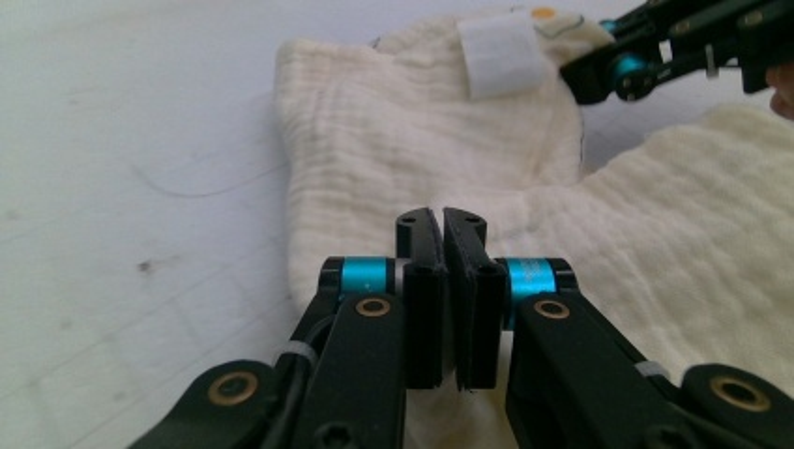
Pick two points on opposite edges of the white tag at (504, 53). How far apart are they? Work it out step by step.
Physical span ≈ 3.1 cm
Edge pixels: (466, 61), (537, 47)
Span in the image = √((537 - 466)² + (61 - 47)²) = 72 px
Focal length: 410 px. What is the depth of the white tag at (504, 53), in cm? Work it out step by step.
Depth = focal length · physical span / span in the image = 410 · 3.1 / 72 = 17.7 cm
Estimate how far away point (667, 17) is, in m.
0.185
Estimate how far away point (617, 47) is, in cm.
18.0
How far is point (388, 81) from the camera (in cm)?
18.2
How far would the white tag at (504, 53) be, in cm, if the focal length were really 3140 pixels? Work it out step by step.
Depth = focal length · physical span / span in the image = 3140 · 3.1 / 72 = 135.2 cm
